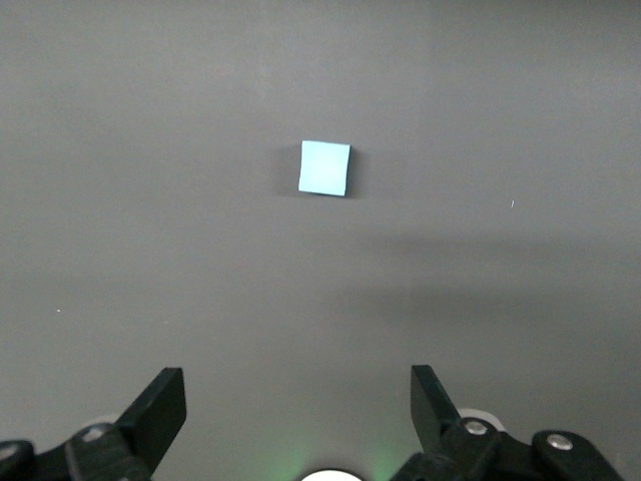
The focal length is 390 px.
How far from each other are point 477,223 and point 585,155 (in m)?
0.16

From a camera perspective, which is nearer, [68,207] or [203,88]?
[203,88]

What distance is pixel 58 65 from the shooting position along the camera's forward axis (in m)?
0.53

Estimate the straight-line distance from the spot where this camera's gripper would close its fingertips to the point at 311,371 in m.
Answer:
0.48

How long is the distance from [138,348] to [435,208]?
52.2 centimetres

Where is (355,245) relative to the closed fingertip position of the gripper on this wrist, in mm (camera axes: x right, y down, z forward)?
(56, -62, 397)

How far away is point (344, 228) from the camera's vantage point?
1.825 ft

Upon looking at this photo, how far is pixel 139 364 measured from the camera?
25.55 inches

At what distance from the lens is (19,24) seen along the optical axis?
52.1 cm

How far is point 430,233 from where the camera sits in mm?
547

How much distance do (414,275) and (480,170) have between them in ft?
0.56

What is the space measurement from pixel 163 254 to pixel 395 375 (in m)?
0.41

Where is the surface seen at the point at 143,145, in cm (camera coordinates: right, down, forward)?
(-25.6, -14.1, 55.0)

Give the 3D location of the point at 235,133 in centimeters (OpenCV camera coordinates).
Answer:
(-12.1, -15.3, 53.4)

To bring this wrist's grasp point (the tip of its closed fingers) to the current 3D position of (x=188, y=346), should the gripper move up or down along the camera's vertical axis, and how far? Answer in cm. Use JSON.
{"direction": "down", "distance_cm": 10.3}

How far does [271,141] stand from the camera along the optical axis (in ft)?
1.75

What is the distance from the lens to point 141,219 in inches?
22.81

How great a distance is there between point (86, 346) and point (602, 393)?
830 mm

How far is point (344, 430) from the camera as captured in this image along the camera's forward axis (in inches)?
25.48

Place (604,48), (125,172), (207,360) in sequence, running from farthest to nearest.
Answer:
(207,360)
(125,172)
(604,48)

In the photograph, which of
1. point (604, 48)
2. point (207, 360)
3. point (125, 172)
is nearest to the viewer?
point (604, 48)

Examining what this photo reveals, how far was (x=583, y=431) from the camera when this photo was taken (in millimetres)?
608

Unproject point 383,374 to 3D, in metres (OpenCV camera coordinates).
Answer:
(0.094, 0.204, 0.612)

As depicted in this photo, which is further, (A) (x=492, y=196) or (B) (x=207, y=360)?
(B) (x=207, y=360)

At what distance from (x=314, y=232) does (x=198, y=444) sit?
44.2 centimetres

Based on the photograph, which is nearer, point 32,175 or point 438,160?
point 438,160

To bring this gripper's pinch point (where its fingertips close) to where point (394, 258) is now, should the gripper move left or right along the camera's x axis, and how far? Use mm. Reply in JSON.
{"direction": "right", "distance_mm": 112}
